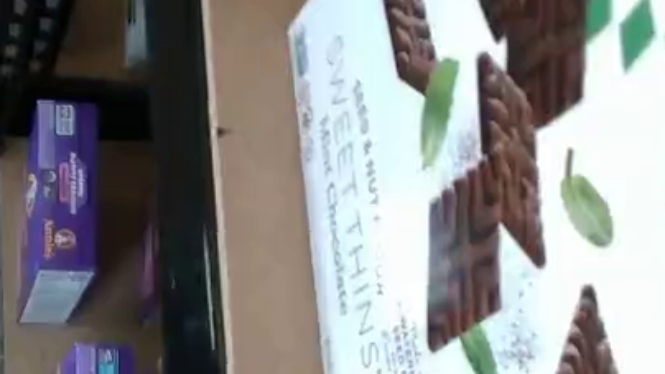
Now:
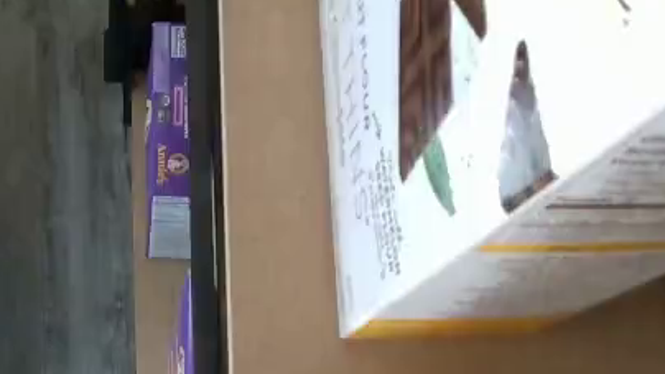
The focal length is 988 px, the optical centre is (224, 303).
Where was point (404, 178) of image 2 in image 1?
[433, 349]
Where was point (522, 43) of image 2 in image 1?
[589, 286]
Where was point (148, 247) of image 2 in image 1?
[21, 314]
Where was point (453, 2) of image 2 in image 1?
[502, 228]
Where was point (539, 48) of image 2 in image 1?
[607, 294]
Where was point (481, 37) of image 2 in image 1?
[538, 265]
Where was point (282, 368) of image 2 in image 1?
out of view
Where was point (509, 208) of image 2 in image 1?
out of view
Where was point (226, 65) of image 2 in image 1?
[226, 215]
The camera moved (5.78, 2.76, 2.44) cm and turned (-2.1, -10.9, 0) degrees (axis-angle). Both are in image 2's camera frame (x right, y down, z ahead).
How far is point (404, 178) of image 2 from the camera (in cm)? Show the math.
Same point in image 1: (433, 349)
Lens distortion: small
Without the rotation = (433, 349) rotated by (2.1, 10.9, 0) degrees = (640, 314)
Parallax in x = 640 - 404 = 236 px
Pixels from centre = 640 - 224 = 416 px
Depth = (focal length * move right - pixels from centre * move ahead) / parallax = (988 * 5.78 - 416 * 2.44) / 236 = (5710.64 - 1015.04) / 236 = 4695.6 / 236 = 19.9 cm
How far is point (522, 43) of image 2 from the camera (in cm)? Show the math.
Same point in image 1: (589, 286)
Lens distortion: small
Without the rotation = (589, 286) rotated by (2.1, 10.9, 0) degrees = (823, 246)
Parallax in x = 823 - 522 = 301 px
Pixels from centre = 823 - 224 = 599 px
Depth = (focal length * move right - pixels from centre * move ahead) / parallax = (988 * 5.78 - 599 * 2.44) / 301 = (5710.64 - 1461.56) / 301 = 4249.08 / 301 = 14.1 cm
